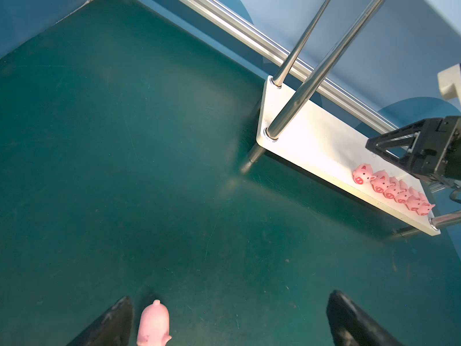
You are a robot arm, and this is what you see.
For it to be horizontally centred in the picture, the pink pig located at (153, 335) would have to travel to the right.
In image coordinates, the gripper lies on the following side of the metal post located at (312, 82): left.
Vertical direction of the metal post located at (312, 82) from the pink pig located at (153, 335) in the frame: up
